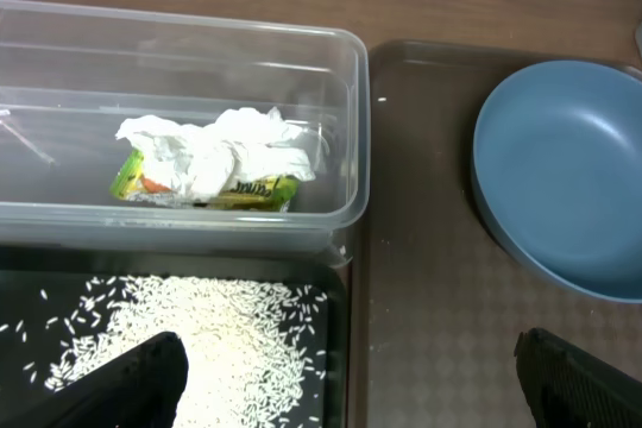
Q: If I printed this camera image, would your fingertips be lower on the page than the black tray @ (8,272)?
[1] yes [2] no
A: 1
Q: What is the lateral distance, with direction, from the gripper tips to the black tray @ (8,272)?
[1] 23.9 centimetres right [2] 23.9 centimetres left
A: 2
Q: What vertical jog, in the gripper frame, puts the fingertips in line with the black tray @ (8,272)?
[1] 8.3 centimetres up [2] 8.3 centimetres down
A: 2
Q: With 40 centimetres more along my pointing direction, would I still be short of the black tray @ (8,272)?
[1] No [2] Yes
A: 1
